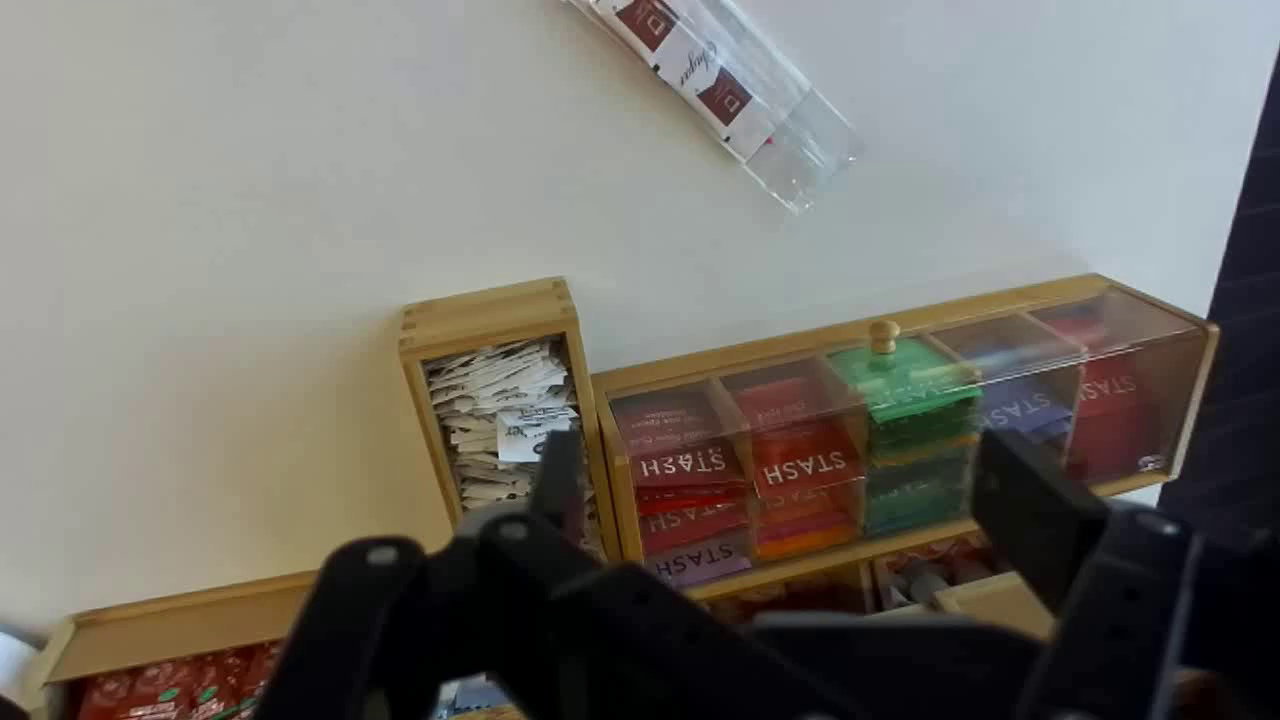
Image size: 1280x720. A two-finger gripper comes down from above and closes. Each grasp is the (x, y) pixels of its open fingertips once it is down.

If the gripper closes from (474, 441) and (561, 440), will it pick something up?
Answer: Yes

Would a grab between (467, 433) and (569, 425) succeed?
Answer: Yes

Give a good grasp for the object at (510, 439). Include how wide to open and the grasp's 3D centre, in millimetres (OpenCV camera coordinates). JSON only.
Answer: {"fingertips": [[476, 442], [561, 431]], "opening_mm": 44, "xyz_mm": [-65, 37, 379]}

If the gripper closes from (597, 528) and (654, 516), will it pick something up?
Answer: Yes

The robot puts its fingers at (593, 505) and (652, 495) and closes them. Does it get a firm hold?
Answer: Yes

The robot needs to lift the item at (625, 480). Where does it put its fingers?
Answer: [[592, 495], [648, 481]]

